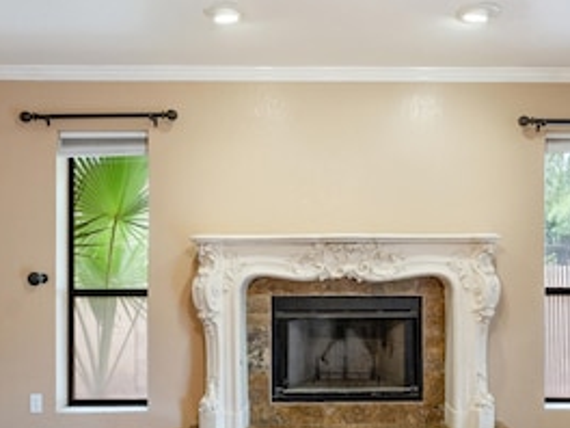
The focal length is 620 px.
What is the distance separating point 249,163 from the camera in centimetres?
407

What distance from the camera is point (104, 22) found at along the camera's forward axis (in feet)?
11.1

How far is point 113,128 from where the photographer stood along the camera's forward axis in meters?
4.15

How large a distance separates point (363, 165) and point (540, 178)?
45.7 inches

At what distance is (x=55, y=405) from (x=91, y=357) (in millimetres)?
369

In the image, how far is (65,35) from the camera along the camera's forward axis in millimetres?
3589

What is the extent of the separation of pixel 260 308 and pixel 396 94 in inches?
64.7

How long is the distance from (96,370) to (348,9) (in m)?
2.82

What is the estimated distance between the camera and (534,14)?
10.1 ft

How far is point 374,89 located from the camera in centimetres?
405

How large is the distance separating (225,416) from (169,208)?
136cm

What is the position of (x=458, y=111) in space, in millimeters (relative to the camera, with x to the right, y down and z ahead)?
(1147, -658, 4008)

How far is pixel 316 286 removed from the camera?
13.0ft

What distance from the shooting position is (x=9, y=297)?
4112 mm

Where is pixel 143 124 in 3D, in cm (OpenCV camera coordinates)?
(-88, -56, 414)

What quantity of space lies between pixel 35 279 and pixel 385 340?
2280 mm

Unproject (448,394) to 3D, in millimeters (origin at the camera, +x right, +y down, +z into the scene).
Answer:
(1058, 1163, 3814)

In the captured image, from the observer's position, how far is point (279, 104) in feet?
13.4
